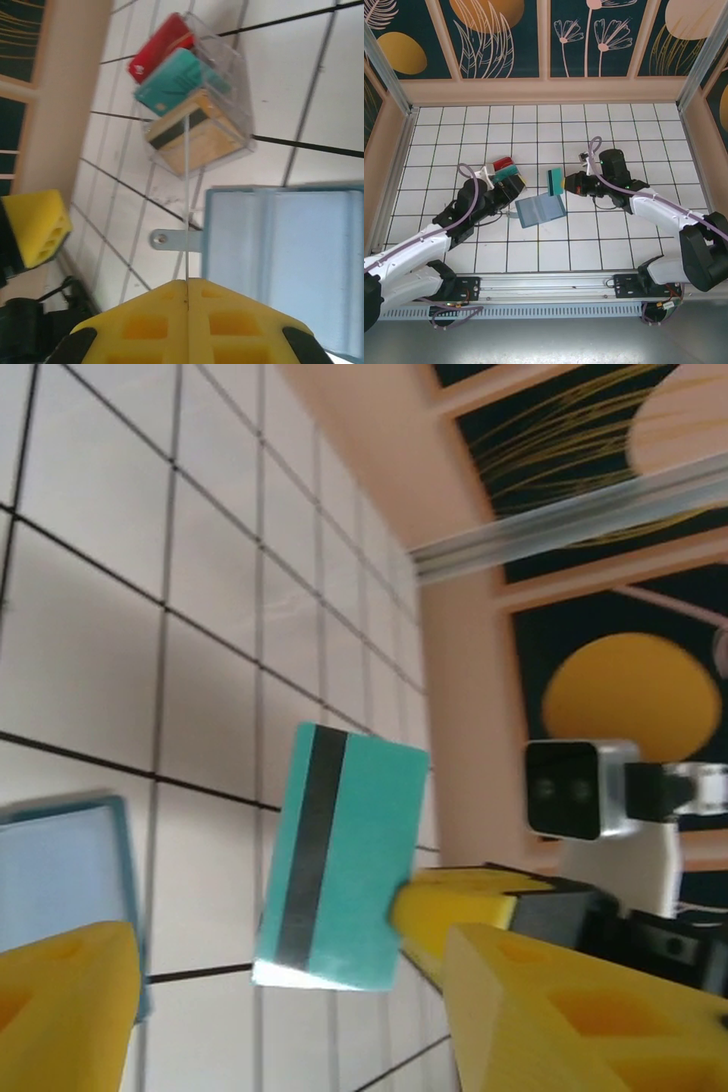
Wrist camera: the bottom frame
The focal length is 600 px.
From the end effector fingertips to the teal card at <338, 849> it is 4.4 inches.
